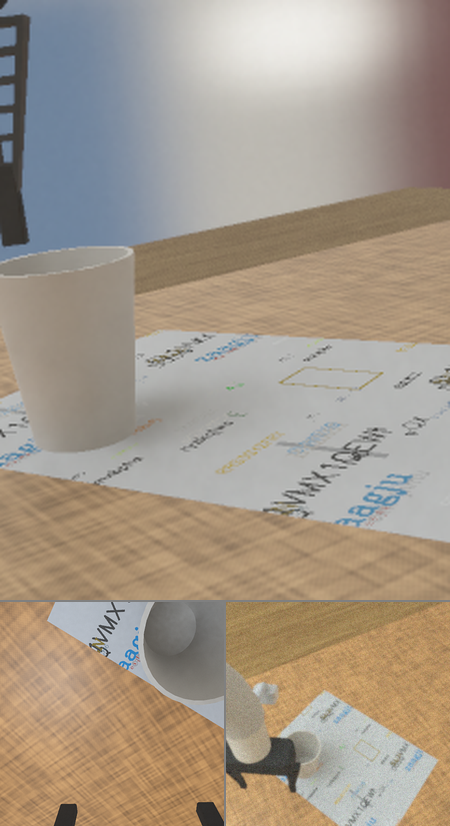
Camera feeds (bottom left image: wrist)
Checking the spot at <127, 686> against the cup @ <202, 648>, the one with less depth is the cup @ <202, 648>.
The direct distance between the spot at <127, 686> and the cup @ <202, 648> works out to 8 cm.
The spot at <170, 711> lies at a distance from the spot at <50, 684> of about 14 cm.
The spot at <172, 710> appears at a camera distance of 25 cm.
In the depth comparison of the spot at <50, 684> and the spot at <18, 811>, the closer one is the spot at <50, 684>.
